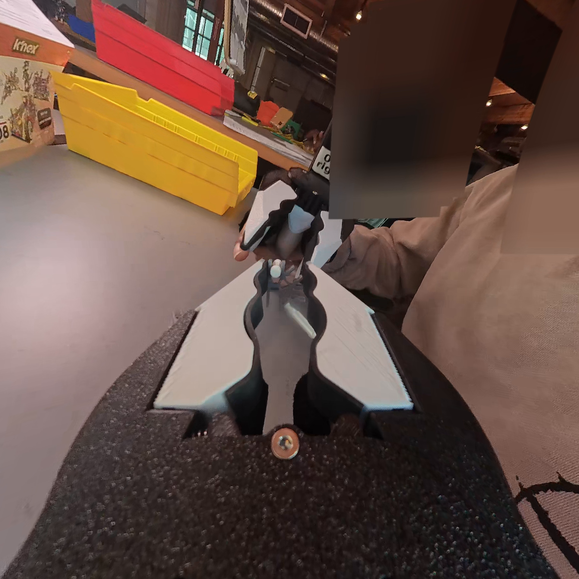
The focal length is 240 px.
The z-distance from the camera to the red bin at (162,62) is 22 inches.
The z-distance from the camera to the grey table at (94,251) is 10 inches.
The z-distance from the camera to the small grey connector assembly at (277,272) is 5 inches.
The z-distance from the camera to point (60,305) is 8 inches.
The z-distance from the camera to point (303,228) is 10 inches.
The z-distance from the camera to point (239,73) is 41 inches.
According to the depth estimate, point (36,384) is 6 inches from the camera.
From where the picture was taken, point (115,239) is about 11 inches away.
